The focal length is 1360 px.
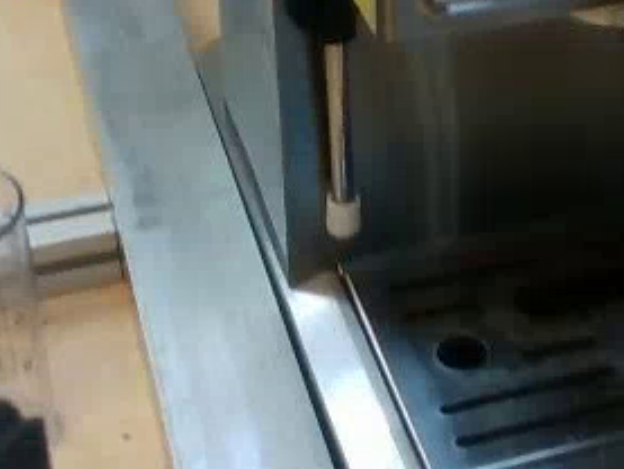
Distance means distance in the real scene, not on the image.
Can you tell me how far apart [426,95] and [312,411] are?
118mm

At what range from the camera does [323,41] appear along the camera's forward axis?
45.2 centimetres

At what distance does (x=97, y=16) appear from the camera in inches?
26.75

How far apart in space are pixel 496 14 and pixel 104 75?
0.33 m

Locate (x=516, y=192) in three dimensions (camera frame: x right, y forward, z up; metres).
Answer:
(0.080, 0.529, 0.016)

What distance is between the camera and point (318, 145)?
490mm

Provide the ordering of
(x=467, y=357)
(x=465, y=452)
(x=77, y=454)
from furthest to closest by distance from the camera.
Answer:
(x=77, y=454)
(x=467, y=357)
(x=465, y=452)

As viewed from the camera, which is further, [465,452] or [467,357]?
[467,357]

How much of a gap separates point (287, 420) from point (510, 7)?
0.19 metres

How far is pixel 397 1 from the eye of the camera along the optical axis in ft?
1.09

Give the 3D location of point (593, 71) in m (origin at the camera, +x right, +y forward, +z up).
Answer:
(0.105, 0.500, 0.061)

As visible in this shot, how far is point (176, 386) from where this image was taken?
49.2 centimetres

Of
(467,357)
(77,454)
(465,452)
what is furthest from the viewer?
(77,454)

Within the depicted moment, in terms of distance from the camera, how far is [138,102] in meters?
0.62

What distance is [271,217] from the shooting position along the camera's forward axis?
1.798ft

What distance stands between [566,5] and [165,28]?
0.35m

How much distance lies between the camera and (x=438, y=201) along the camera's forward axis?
20.44 inches

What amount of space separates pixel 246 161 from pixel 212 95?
55 millimetres

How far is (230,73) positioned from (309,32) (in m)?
0.14

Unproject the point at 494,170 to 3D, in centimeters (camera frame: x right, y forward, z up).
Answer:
(6.9, 51.8, 2.5)

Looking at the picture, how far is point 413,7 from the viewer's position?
1.096ft

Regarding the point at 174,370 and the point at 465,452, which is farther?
the point at 174,370
